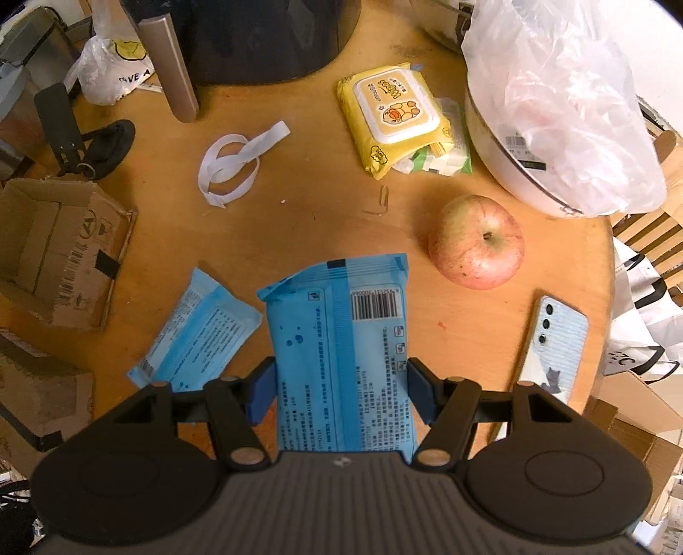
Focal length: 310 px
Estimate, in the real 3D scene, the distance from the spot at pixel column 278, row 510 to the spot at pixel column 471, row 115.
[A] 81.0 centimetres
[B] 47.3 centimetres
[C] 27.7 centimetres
C
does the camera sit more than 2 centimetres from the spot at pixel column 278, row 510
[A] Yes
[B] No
A
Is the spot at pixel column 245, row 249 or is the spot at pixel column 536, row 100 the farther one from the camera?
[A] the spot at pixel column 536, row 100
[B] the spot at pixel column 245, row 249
B
